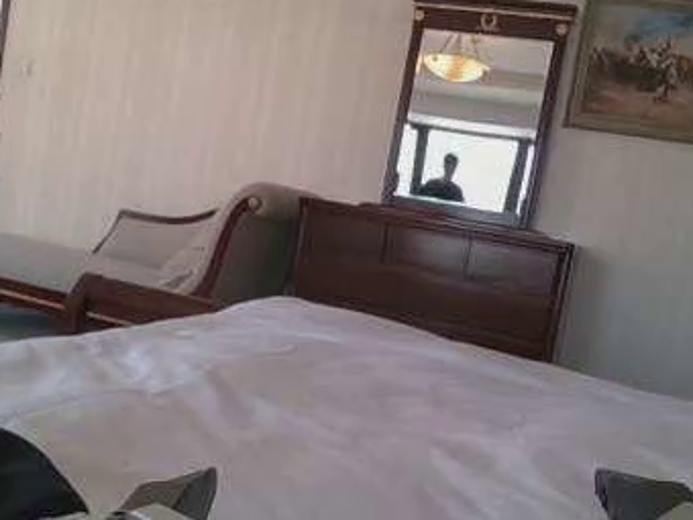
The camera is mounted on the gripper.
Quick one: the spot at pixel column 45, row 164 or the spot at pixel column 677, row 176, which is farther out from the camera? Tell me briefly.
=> The spot at pixel column 45, row 164 is more distant.
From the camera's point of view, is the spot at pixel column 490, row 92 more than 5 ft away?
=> Yep
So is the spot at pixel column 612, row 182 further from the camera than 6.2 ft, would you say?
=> Yep
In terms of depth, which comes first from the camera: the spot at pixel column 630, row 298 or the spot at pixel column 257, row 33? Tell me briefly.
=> The spot at pixel column 630, row 298 is closer to the camera.
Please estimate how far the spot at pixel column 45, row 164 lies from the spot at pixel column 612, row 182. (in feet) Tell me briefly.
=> Looks like 9.8 ft.
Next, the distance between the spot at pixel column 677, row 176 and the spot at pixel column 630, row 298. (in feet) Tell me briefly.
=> ~1.8 ft
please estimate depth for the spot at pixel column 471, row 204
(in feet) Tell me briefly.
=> Its depth is about 12.1 ft.
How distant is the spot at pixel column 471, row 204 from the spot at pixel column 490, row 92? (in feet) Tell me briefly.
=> Roughly 1.7 ft.
